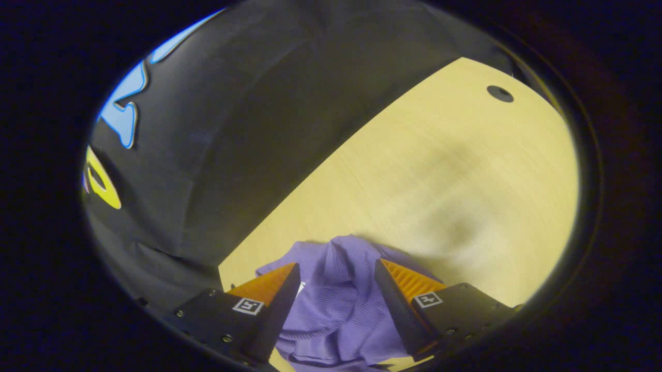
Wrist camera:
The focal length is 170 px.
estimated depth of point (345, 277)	18.7 cm
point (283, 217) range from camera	36.6 cm
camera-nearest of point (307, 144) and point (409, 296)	point (409, 296)
